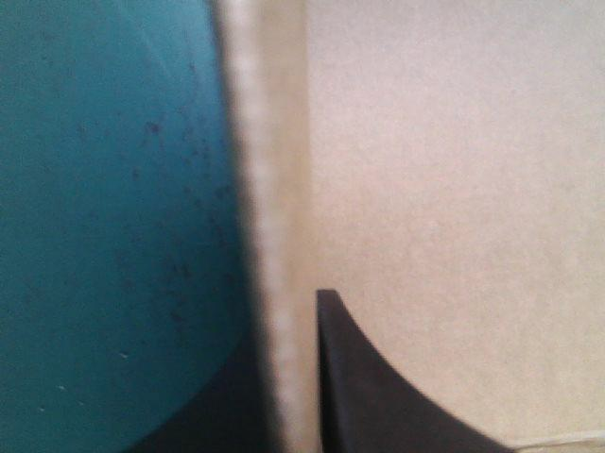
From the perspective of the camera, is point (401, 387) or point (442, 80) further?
point (442, 80)

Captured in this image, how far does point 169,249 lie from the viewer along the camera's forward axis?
0.614ft

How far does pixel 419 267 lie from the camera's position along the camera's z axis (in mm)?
177

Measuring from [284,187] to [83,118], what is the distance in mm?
81

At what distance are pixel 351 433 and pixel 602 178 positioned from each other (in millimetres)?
159

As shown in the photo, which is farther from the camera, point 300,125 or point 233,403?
point 300,125

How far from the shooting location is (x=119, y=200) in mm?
184

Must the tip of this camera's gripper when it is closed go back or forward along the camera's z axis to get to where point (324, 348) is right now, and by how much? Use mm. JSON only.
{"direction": "back", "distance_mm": 30}

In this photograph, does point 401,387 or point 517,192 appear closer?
point 401,387

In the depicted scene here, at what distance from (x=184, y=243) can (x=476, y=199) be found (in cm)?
11.3

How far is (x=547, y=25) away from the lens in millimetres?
169

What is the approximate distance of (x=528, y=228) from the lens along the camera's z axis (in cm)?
17.5

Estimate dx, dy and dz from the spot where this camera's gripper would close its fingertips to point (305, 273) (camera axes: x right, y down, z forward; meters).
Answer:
(0.001, -0.005, 0.057)

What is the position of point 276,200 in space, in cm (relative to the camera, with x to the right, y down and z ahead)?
(-0.8, -0.1, 17.2)

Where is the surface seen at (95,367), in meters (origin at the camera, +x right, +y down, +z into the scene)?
(-0.084, 0.068, 0.194)

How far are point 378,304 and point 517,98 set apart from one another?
0.09 m

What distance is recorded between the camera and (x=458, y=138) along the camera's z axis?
0.17 meters

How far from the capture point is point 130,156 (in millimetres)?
182

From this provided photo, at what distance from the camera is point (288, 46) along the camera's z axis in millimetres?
166

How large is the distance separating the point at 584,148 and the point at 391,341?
0.10 meters

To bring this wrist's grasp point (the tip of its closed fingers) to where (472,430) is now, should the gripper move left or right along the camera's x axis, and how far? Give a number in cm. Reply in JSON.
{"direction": "right", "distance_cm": 2.1}

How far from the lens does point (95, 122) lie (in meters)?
0.18

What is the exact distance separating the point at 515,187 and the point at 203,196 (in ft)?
0.39

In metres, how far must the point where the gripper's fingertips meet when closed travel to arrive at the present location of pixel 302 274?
0.06

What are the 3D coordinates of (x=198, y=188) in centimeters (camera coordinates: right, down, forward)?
(-3.9, -0.6, 18.4)
